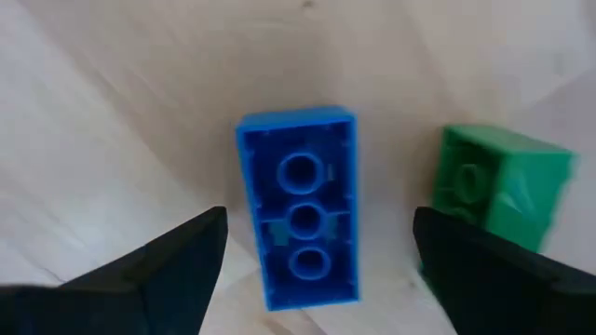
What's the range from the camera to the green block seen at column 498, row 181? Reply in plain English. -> In camera coordinates, the green block seen at column 498, row 181 has a depth of 0.080 m.
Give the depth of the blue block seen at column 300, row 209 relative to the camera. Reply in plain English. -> The blue block seen at column 300, row 209 is at a depth of 0.099 m.
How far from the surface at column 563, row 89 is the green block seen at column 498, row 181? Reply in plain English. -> The surface at column 563, row 89 lies at a distance from the green block seen at column 498, row 181 of about 0.053 m.
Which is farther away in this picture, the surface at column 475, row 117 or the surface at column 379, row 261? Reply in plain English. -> Between the surface at column 379, row 261 and the surface at column 475, row 117, the one that lies farther from the camera is the surface at column 379, row 261.
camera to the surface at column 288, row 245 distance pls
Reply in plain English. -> The depth of the surface at column 288, row 245 is 0.102 m.
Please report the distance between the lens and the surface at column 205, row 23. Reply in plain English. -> Seen from the camera, the surface at column 205, row 23 lies at a depth of 0.089 m.
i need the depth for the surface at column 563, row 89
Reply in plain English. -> The range from the camera to the surface at column 563, row 89 is 0.102 m.
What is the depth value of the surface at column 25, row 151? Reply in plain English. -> The surface at column 25, row 151 lies at roughly 0.101 m from the camera.
